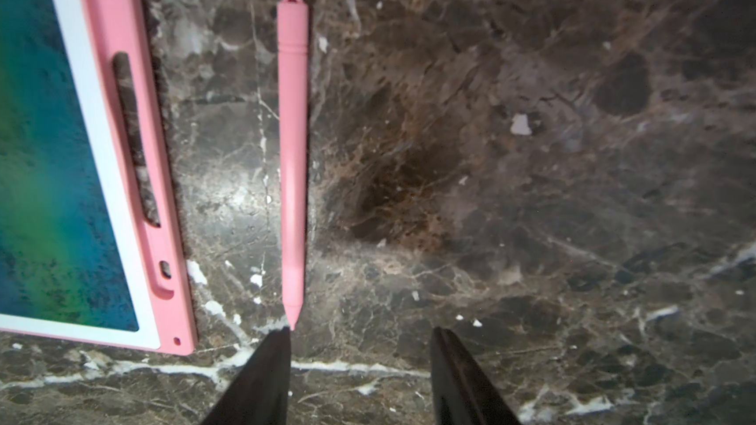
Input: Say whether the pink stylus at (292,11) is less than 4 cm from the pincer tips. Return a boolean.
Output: False
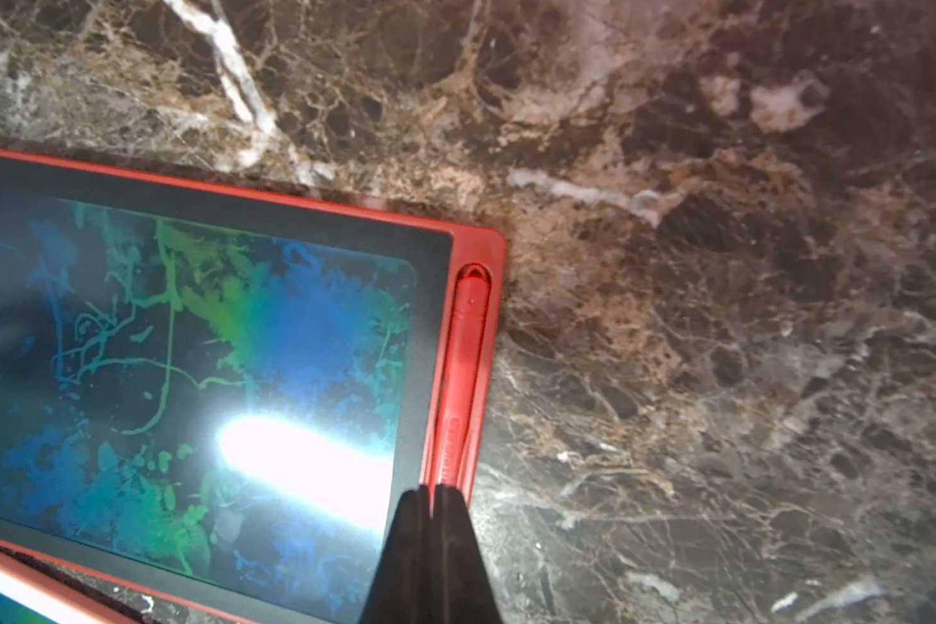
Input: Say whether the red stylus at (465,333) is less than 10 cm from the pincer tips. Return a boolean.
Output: True
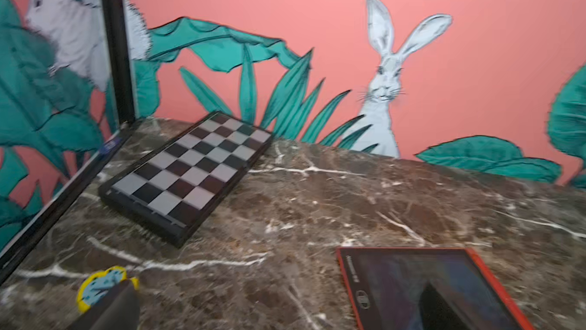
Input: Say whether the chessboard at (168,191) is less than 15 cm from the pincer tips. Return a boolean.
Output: False
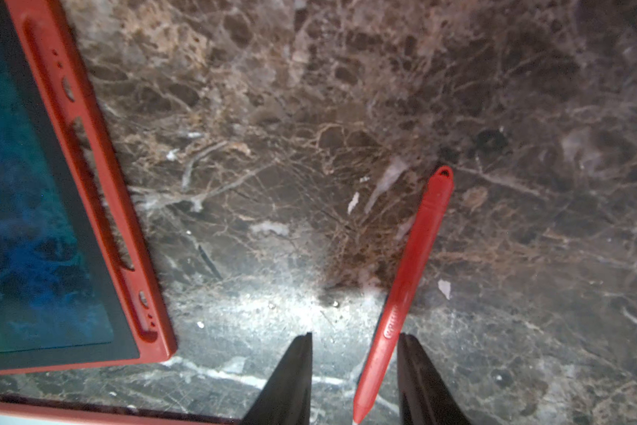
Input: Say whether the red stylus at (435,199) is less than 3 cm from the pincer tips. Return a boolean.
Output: False
